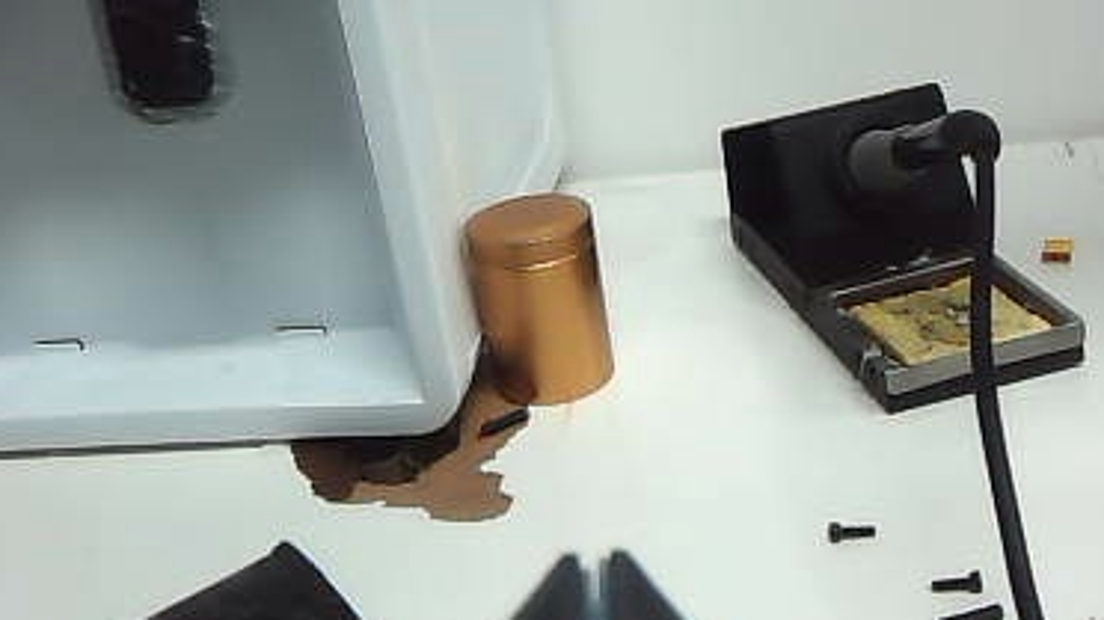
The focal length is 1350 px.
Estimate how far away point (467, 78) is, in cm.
48.7
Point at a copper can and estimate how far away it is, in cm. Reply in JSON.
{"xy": [529, 244], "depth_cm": 45.0}
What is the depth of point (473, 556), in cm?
40.0
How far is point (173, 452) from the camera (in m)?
0.480
